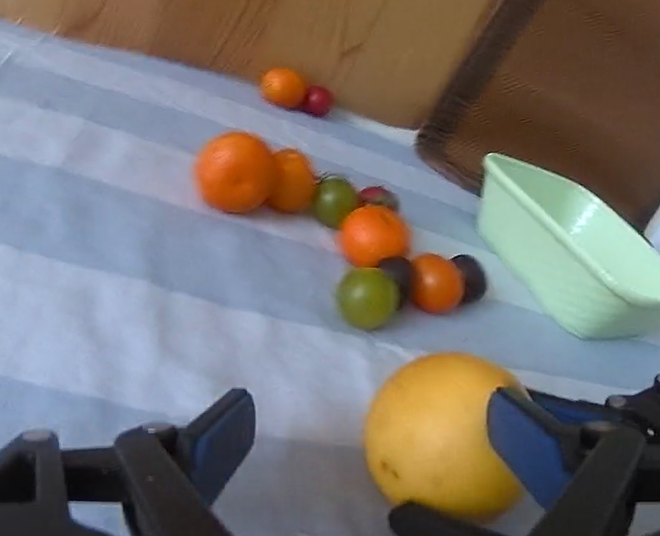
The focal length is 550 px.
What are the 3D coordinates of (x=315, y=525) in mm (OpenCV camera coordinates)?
(-6, 83, 165)

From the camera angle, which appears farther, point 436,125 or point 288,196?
point 436,125

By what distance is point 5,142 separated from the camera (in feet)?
0.794

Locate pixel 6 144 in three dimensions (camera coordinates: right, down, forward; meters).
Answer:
(-0.166, -0.062, 0.241)

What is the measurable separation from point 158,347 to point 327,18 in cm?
36.5

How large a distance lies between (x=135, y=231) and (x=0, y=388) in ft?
0.344

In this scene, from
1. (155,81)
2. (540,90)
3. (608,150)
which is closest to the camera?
(155,81)

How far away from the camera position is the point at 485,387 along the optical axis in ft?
0.544

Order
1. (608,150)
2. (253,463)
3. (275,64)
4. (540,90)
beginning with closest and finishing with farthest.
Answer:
(253,463), (275,64), (540,90), (608,150)

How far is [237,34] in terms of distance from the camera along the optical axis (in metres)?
0.448

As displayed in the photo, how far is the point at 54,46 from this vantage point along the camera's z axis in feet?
1.207

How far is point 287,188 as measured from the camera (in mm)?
293

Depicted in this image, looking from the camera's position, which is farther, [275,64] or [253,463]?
[275,64]

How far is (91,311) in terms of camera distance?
0.633ft

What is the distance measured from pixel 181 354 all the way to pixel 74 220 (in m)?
0.083

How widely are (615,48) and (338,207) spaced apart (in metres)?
0.394

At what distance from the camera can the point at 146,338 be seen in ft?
0.644

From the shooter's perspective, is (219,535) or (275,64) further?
(275,64)

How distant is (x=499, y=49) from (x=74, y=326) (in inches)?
17.86

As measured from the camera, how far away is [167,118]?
13.41 inches

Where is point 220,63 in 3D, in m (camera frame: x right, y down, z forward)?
(-0.100, -0.181, 0.462)

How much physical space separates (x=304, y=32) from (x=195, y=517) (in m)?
0.459

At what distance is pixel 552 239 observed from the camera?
1.120ft
